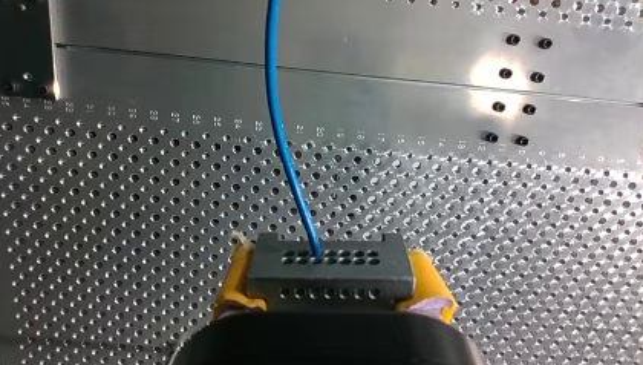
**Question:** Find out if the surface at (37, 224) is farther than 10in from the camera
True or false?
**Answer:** True.

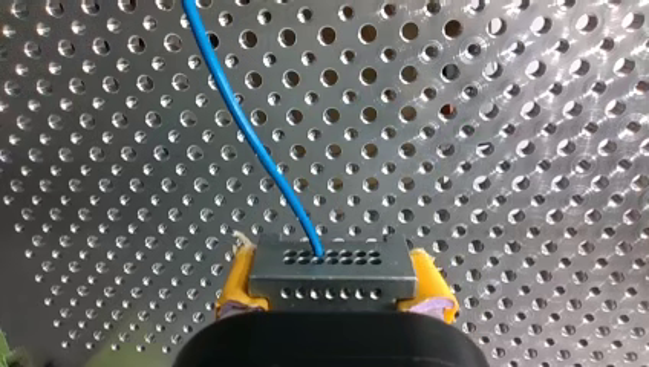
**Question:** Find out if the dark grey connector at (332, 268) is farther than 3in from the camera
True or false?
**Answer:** True.

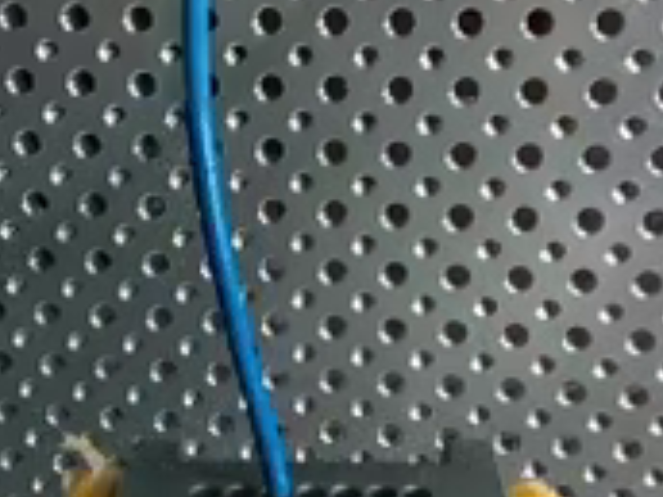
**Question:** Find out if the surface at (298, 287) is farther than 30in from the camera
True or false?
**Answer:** False.

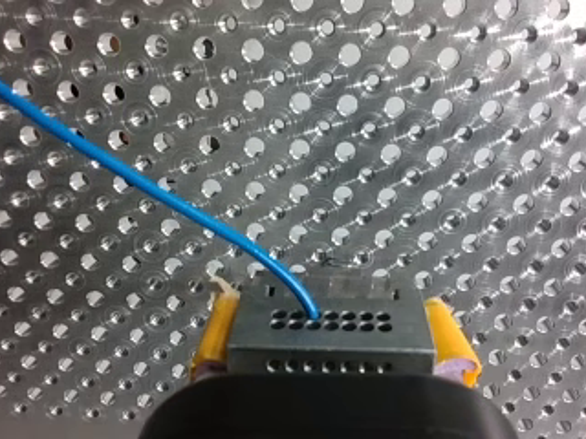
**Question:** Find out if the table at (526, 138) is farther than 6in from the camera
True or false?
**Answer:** True.

